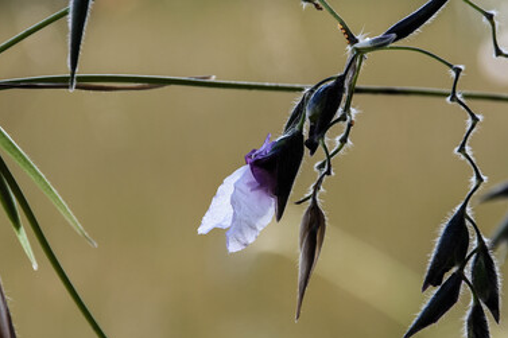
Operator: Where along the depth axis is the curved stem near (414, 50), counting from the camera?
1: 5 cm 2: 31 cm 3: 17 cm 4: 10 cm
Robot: 3
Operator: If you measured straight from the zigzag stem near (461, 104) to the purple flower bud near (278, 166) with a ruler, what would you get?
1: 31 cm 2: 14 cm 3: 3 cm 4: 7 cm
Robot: 3
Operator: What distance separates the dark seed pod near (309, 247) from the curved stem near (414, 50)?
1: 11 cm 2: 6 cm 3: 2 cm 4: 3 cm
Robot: 4
